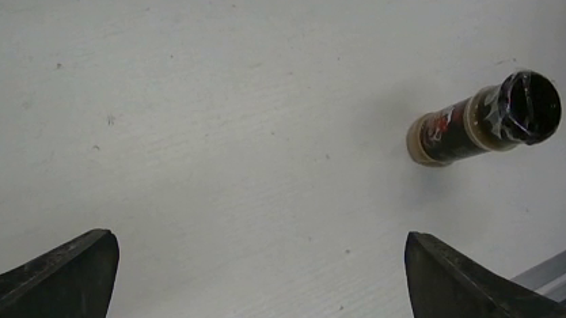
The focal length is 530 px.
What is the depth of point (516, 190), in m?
0.407
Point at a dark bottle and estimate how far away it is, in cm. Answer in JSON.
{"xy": [512, 113], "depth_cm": 28.7}
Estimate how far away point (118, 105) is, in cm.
33.2
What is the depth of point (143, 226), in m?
0.326
